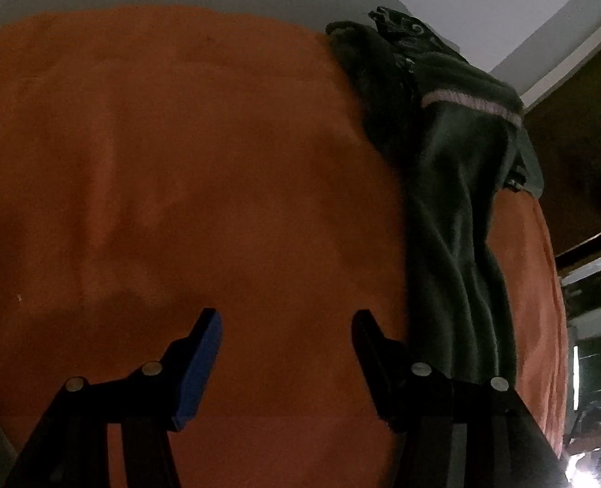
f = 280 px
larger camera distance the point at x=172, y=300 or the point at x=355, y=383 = point at x=355, y=383
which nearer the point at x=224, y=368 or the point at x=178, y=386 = point at x=178, y=386
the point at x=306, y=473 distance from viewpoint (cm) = 16.8
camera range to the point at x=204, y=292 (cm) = 18.8
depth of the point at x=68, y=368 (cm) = 12.7
